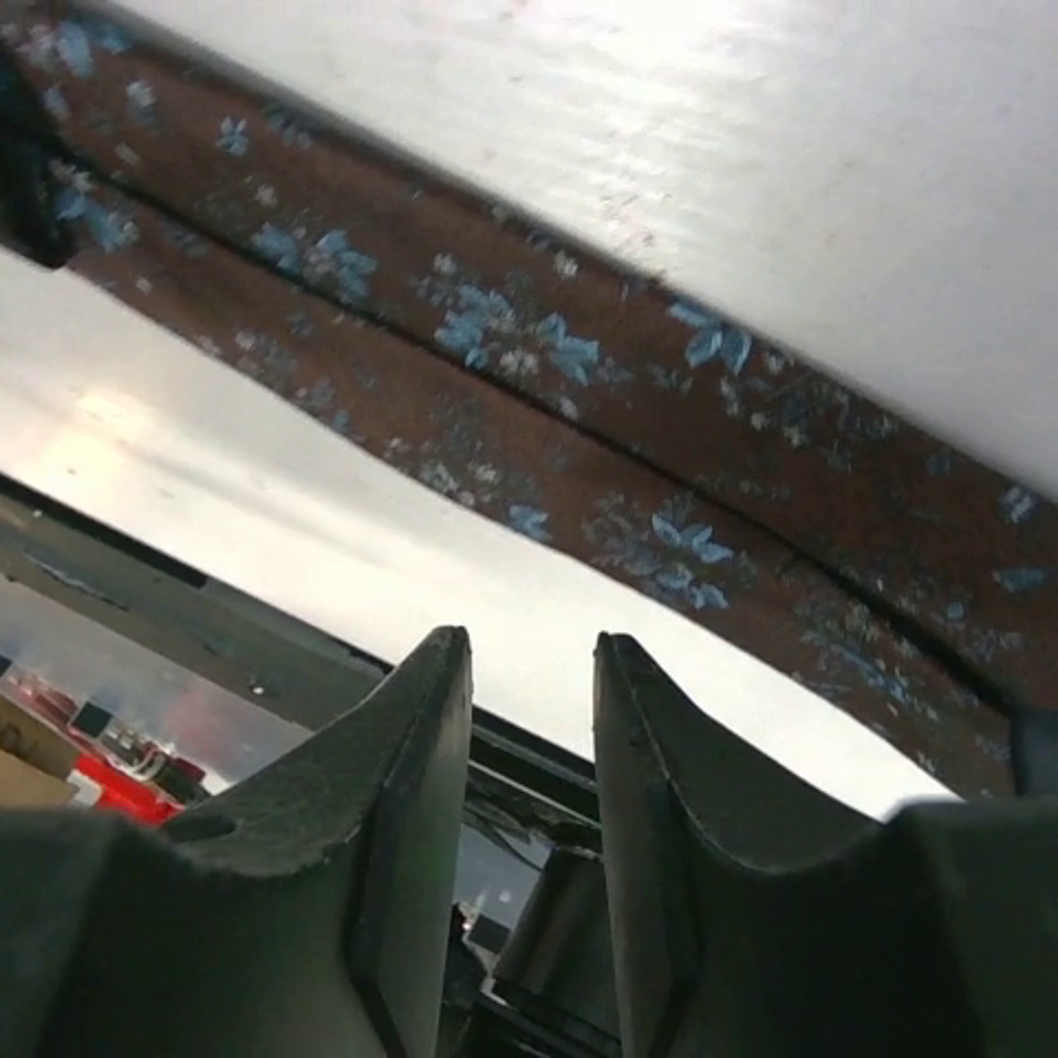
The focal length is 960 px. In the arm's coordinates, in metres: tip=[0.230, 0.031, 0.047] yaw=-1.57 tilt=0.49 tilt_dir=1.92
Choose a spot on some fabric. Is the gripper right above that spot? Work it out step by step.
Fabric: at (598, 417)
Going straight down, the gripper lands at: (603, 511)
Offset right in the picture ≈ -0.003 m
Offset up in the picture ≈ 0.021 m
Picture right, in the arm's axes = (cos(yaw), sin(yaw)) = (cos(-1.57), sin(-1.57)) = (0.001, -1.000)
Picture up, in the arm's axes = (-sin(yaw), cos(yaw)) = (1.000, 0.001)
Move = offset right × picture right + offset up × picture up = -0.003 × (0.001, -1.000) + 0.021 × (1.000, 0.001) = (0.021, 0.003) m
Goal = tip + move = (0.230, 0.031) + (0.021, 0.003) = (0.251, 0.034) m
Length of the move = √(0.021² + 0.003²) = 0.021 m
Lined up (within 0.02 m)? 0.021 ≥ 0.02, so no
